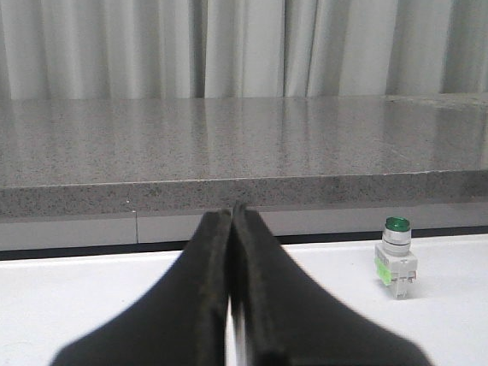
### Report the depth value at the green-capped white push-button switch @ x=396, y=257. No need to be exact. Write numbers in words.
forty-three centimetres

### will need to grip the green-capped white push-button switch @ x=396, y=257, how wide is it
No need to be exact. Write numbers in words.
four centimetres

### How long would the green-capped white push-button switch @ x=396, y=257 be if I held it up to a ruler? No need to be exact. Write numbers in words.
eight centimetres

